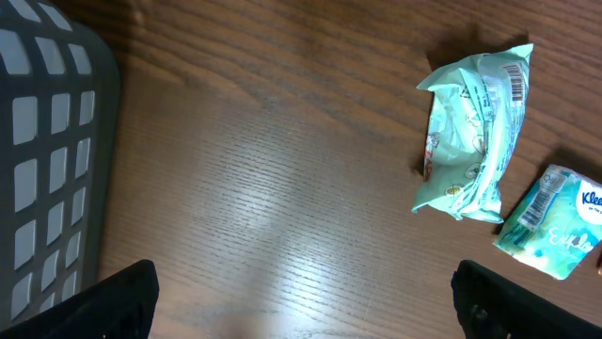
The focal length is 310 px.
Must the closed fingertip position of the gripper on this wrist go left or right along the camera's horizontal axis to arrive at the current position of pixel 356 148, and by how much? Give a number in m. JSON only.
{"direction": "right", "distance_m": 0.042}

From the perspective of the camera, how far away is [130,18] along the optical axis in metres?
0.22

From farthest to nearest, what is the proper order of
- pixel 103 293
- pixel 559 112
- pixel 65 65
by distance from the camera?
1. pixel 559 112
2. pixel 65 65
3. pixel 103 293

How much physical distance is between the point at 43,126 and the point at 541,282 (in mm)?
376

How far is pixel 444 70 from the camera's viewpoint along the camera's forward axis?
0.19 m

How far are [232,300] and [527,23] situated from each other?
12.79 inches

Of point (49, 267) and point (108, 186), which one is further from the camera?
point (108, 186)

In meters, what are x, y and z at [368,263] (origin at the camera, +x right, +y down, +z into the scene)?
(0.057, 0.082, 0.268)

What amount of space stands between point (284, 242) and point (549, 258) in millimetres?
201

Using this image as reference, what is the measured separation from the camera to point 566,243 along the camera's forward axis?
21.3cm

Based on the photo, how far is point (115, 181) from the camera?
261mm

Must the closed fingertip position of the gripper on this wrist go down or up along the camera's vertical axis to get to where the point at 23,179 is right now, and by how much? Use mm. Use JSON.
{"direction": "up", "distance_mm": 29}

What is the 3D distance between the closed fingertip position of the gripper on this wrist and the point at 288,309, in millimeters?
217

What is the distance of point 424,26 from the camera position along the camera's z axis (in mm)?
210

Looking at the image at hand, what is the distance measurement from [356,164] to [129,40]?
0.20 metres

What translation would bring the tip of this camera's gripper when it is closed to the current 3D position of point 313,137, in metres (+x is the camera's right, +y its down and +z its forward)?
(0.009, -0.059, 0.143)

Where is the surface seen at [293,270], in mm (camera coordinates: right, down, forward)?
(-8, 91, 275)

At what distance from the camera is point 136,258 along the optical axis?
28.3 cm

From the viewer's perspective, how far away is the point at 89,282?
275 millimetres

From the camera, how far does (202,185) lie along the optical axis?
25.7 centimetres

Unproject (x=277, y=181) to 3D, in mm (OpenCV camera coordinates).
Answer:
(-21, 9, 251)

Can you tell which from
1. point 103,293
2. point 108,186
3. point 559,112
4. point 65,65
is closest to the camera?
point 103,293

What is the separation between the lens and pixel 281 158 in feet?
0.81

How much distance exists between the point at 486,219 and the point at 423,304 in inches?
4.02

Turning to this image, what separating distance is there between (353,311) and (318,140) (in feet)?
0.54

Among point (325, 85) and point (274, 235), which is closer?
point (325, 85)

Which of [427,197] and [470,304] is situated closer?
[470,304]
